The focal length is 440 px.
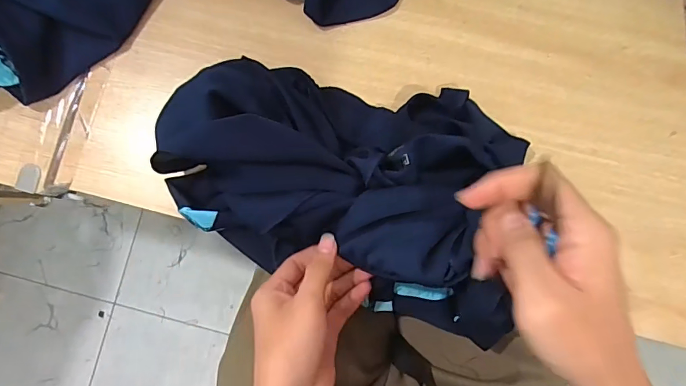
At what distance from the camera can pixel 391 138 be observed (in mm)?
423

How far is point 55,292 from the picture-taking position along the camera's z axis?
124.9cm

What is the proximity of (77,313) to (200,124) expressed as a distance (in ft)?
3.79

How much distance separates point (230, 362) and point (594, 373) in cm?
36.1

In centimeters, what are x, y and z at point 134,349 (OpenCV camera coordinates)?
(-59.1, 44.2, 123.5)

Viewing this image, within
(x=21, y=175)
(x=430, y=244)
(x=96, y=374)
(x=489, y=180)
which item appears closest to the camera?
(x=489, y=180)

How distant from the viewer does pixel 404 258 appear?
0.35 m

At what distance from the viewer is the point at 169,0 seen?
46.2cm

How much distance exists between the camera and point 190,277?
1246mm

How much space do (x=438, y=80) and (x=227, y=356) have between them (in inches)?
14.63

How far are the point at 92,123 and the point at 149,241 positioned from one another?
876 millimetres

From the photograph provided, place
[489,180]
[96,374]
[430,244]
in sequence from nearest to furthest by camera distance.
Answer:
[489,180] → [430,244] → [96,374]

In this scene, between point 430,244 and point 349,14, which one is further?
point 349,14

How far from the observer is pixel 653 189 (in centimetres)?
44.1

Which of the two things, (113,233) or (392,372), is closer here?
(392,372)

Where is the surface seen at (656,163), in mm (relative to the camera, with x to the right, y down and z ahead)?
(318, -30, 442)

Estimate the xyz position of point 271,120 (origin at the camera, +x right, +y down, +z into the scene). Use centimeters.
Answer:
(-6.4, -6.5, 38.8)

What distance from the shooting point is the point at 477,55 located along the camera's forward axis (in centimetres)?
45.0

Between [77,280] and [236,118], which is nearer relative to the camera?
[236,118]

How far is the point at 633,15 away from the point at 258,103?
1.311ft

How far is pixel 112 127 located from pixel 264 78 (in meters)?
0.18

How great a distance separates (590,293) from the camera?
0.24 m

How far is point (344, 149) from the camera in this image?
414 millimetres
